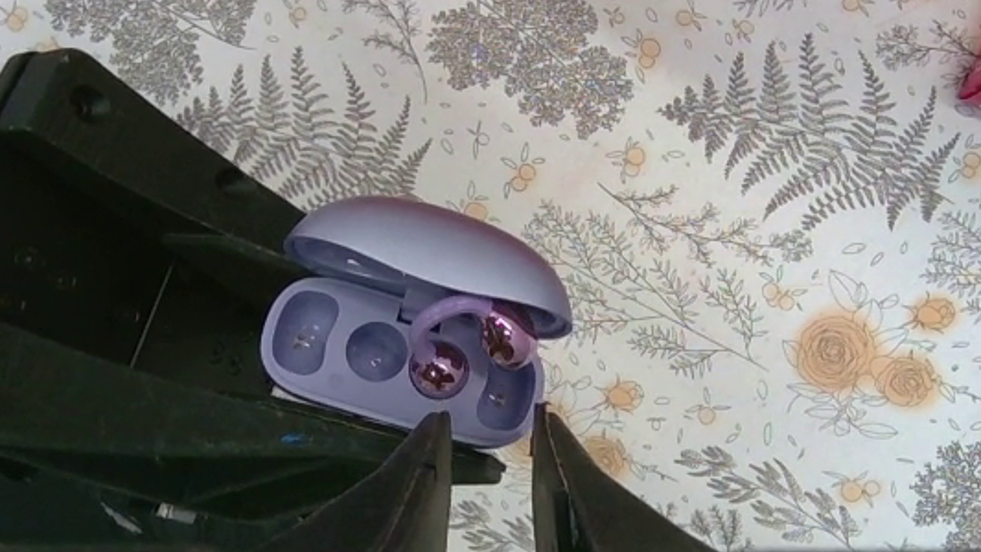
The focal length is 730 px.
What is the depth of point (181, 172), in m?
0.159
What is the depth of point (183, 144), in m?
0.160
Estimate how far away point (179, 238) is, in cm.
16.8
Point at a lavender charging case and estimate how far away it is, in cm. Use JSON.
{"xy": [389, 258], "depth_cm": 14.4}
